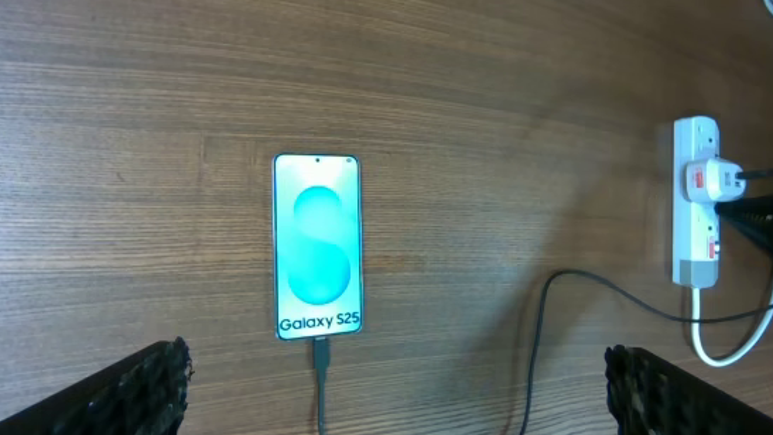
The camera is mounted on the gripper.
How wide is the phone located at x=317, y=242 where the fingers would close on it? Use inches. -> 2.7 inches
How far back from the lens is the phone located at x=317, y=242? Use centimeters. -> 36.7 centimeters
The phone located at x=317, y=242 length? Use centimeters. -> 14.3 centimeters
